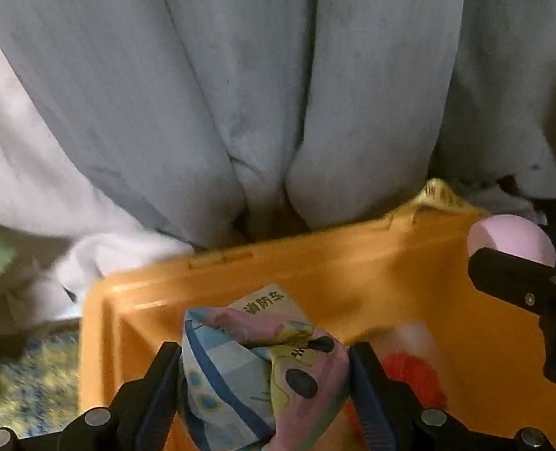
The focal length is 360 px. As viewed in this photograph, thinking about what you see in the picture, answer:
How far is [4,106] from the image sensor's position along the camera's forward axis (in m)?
0.221

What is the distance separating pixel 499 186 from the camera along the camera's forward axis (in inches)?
14.11

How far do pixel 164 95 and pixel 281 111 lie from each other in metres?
0.084

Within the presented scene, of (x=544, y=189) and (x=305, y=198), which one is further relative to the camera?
(x=544, y=189)

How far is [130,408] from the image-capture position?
72 millimetres

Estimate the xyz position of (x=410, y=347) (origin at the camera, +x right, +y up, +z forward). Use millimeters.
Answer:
(126, -112, 305)

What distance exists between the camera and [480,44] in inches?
9.24

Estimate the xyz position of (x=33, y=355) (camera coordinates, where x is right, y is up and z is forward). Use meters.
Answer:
(-0.235, -0.120, 0.266)

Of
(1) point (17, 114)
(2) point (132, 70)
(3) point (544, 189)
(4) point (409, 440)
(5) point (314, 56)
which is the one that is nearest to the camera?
(4) point (409, 440)

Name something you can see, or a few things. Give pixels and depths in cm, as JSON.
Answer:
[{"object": "open orange bin", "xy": [131, 328], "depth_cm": 20.3}, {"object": "printed cloth beanbag", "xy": [264, 386], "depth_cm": 8.9}, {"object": "ball", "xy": [510, 239], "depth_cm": 12.7}]

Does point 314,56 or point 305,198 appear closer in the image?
point 314,56

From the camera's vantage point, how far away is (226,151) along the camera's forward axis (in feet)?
0.835

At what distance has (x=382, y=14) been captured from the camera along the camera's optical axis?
0.567 ft

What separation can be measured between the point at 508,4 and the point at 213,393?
307 mm

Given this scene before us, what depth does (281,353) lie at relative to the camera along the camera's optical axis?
3.80 inches

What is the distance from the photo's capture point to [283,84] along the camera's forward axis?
228 millimetres

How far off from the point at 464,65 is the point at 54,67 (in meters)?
0.315

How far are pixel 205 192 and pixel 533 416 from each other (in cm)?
30.1
